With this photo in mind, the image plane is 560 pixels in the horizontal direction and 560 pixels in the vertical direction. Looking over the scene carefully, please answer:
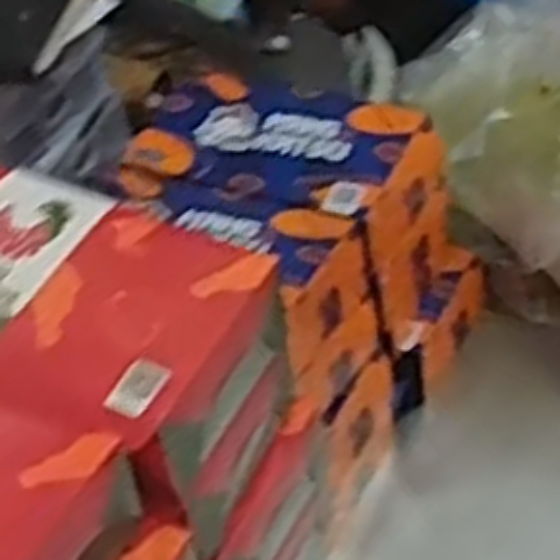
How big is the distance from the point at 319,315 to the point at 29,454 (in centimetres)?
23.2

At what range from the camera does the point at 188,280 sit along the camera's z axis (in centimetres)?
63.5

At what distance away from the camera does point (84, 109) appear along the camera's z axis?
102.4 cm

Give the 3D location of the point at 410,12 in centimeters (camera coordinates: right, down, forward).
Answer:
(15.1, -31.0, 147.8)

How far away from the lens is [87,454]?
22.14 inches

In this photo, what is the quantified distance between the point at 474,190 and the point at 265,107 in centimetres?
16.3

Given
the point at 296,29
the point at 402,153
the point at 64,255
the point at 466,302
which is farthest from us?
the point at 296,29

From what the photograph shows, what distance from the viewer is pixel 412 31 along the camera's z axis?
4.725ft

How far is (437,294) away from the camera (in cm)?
96.4

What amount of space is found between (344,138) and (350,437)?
195mm

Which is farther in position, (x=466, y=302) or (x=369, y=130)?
(x=466, y=302)

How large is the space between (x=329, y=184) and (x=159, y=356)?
0.823 ft

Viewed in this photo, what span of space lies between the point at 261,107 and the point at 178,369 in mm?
336

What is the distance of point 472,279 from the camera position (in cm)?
97.8

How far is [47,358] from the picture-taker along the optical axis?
607mm

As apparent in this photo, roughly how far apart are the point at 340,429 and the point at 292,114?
0.696 feet

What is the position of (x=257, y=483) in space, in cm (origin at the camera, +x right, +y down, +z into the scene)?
(-1.1, 10.8, 71.4)

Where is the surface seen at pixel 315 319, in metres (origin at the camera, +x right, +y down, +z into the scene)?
(0.021, 0.023, 0.755)

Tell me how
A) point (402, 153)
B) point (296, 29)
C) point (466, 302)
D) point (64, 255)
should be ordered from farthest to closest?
point (296, 29), point (466, 302), point (402, 153), point (64, 255)

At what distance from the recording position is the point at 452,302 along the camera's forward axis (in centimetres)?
97.3

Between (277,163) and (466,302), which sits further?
(466,302)

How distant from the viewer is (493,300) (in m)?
1.015
